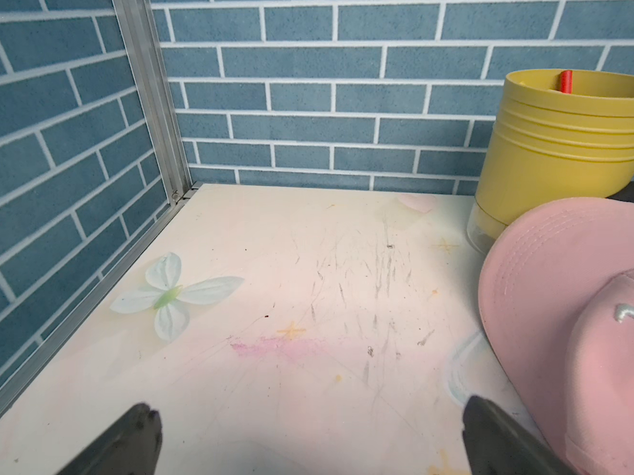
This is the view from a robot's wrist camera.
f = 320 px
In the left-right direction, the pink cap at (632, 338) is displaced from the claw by 16 cm to the right.
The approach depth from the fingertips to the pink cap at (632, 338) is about 5 cm.
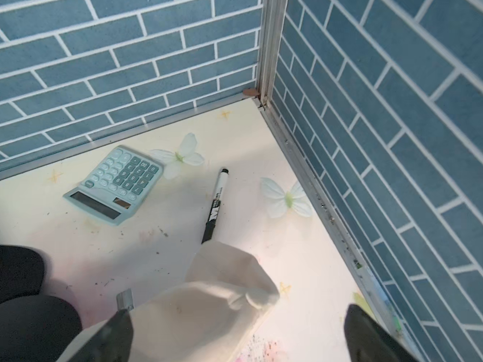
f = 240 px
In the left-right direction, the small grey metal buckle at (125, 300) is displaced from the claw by 18 cm to the left.
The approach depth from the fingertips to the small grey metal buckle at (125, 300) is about 22 cm.
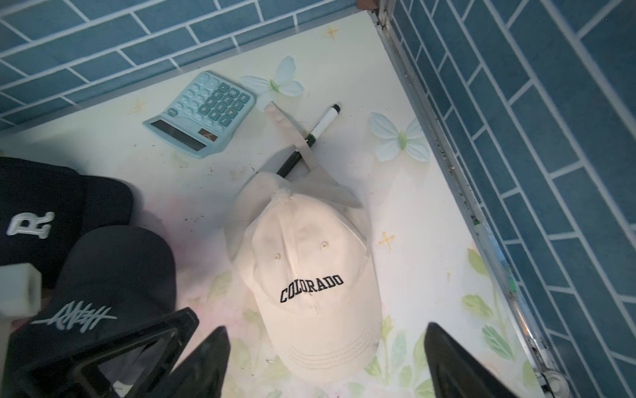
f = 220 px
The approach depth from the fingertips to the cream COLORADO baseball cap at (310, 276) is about 14 cm.
